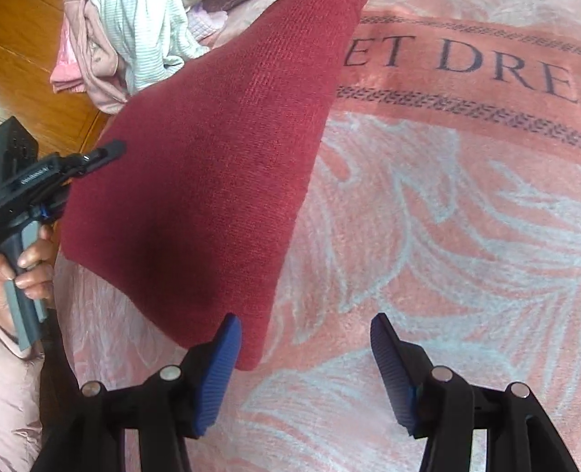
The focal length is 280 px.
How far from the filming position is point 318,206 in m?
0.192

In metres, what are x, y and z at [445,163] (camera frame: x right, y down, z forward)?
(0.092, -0.045, 0.147)

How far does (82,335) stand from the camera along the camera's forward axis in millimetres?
374

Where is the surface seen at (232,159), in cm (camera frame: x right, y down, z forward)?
(-3.3, -4.4, 15.8)

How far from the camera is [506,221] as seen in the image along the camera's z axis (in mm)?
119

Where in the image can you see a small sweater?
[231,170]

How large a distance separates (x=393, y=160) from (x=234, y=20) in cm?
42.8

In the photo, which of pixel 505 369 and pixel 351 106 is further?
pixel 351 106

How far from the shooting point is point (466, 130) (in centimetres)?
14.2

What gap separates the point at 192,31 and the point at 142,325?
1.554 ft

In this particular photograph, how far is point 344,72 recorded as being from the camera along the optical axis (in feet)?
0.674

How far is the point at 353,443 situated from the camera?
0.132 metres

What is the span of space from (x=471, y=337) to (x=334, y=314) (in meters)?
0.083

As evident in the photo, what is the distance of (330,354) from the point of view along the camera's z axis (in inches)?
6.31

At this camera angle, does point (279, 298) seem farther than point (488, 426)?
Yes

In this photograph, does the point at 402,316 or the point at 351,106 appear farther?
the point at 351,106

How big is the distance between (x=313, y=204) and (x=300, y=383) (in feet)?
0.397

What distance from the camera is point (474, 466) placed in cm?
8.9
